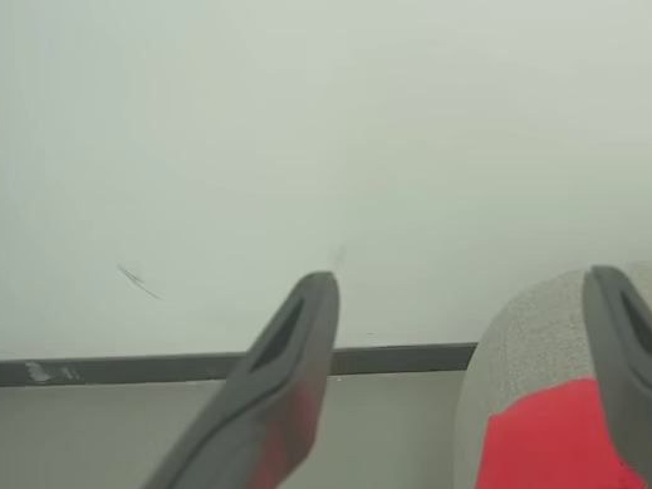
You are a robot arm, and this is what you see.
So how far away from us is the point at x=323, y=145 in this picture?
=> About 69.1 centimetres.
what depth is the point at x=92, y=382 at
=> About 94.9 centimetres.
Find the depth of the point at x=575, y=245.
=> About 69.0 centimetres.
Find the depth of the point at x=13, y=417.
=> About 92.4 centimetres.
How far does the camera sit from the point at x=211, y=348?
=> About 88.1 centimetres.
i need the depth for the point at x=106, y=394
=> About 93.0 centimetres.
Camera distance of the point at x=225, y=343?
=> About 87.0 centimetres.
